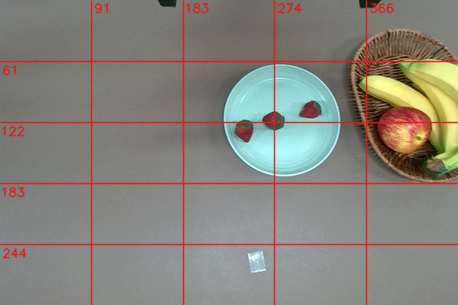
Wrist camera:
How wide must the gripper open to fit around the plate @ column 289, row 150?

20.0 cm.

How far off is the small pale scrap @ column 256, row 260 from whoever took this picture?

48.6 cm.

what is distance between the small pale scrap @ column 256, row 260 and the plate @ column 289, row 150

18.5 cm.

